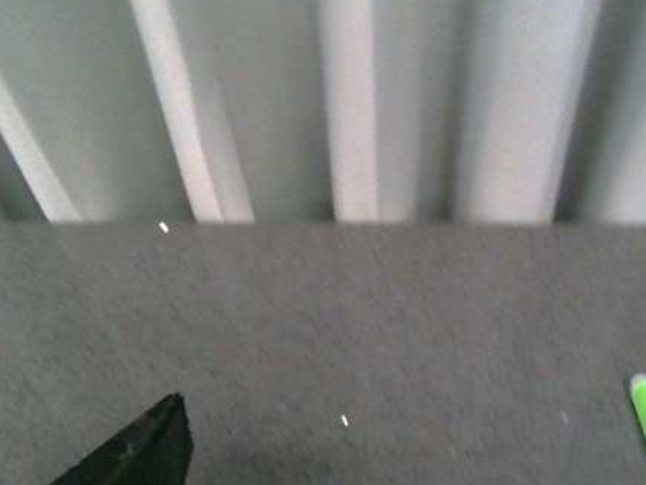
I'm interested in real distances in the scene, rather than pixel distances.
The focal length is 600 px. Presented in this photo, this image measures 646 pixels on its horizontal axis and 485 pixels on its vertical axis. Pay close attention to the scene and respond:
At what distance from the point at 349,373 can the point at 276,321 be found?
0.077 meters

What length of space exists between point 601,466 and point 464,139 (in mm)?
269

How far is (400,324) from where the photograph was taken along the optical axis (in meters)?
0.444

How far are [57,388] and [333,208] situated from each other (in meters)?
0.253

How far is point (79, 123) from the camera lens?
48.1 centimetres

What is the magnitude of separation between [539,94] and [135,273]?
349 mm

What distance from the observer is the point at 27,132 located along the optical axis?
46.1 cm

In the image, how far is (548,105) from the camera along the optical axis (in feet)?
1.353

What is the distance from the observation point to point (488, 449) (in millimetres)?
353

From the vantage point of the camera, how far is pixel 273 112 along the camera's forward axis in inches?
18.74

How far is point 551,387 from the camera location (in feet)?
1.268

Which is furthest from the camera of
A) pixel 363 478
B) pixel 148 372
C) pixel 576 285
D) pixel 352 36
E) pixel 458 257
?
pixel 458 257

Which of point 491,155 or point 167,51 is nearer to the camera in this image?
point 167,51

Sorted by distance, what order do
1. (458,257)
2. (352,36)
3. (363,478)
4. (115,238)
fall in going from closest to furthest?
(363,478) → (352,36) → (458,257) → (115,238)

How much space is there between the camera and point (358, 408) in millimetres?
386

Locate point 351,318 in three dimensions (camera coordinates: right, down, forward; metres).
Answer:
(0.022, 0.058, 0.452)

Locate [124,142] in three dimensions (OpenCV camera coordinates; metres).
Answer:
(-0.164, -0.082, 0.513)

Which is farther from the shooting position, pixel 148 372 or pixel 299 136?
pixel 299 136

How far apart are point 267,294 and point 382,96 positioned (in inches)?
7.00

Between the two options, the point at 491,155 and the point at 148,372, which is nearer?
the point at 148,372

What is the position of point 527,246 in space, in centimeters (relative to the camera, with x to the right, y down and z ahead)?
(17.8, 0.4, 50.5)

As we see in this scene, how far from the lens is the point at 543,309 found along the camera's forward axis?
444mm

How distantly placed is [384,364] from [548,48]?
0.240 m
